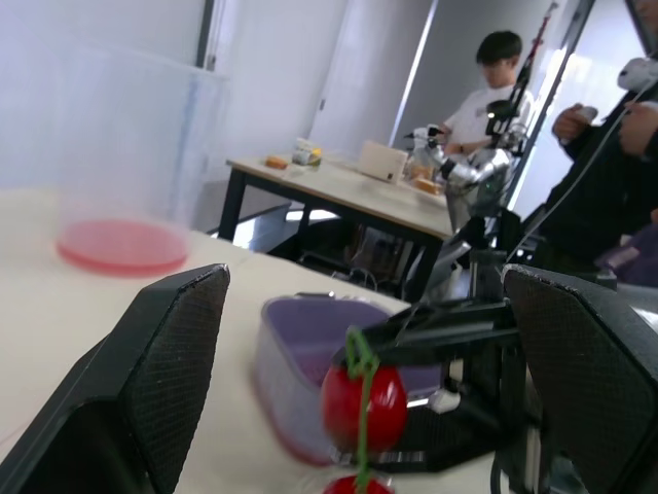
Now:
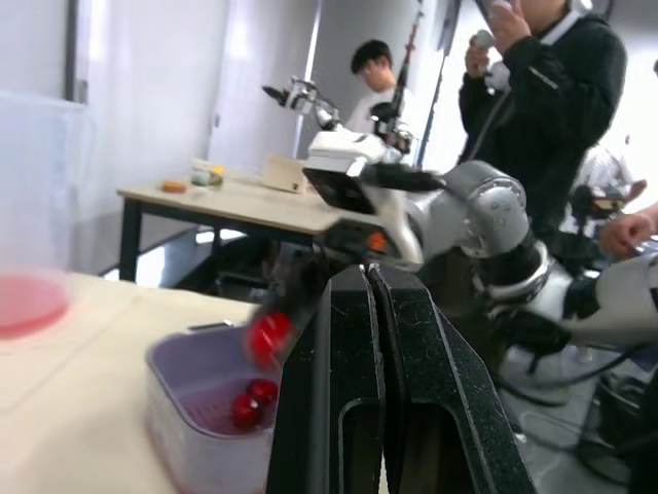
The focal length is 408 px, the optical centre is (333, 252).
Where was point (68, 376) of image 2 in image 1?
hidden
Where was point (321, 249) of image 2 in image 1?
moved
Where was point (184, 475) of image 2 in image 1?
[287, 425]
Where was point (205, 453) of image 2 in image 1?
[310, 408]
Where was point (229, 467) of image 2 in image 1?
hidden
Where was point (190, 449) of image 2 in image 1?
[298, 402]
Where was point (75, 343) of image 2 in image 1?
hidden
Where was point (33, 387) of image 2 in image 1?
hidden
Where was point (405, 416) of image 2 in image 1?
on the gripper
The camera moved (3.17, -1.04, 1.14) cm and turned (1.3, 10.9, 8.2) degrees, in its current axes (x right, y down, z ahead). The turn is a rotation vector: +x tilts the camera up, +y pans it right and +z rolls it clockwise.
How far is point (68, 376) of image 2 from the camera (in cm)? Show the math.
Match in image 1: hidden, so can't triangulate
Depth by eye ~ 40.0 cm
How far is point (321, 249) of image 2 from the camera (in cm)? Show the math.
Match in image 1: it moved, so can't triangulate
Depth by eye ~ 23.5 cm
